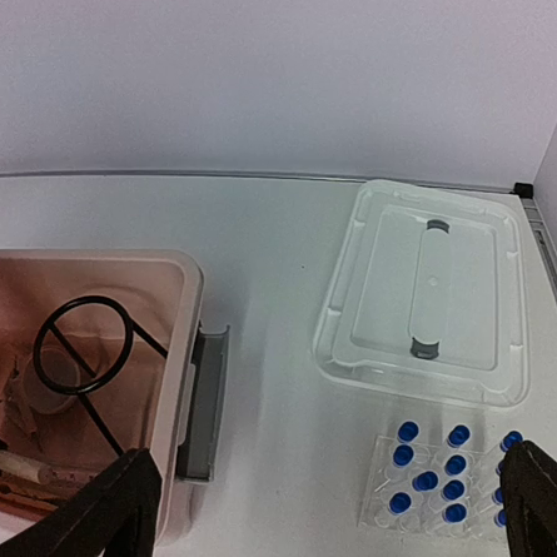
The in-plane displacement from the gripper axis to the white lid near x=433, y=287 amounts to 119 mm right and 149 mm down.
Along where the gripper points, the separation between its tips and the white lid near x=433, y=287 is 342 mm.
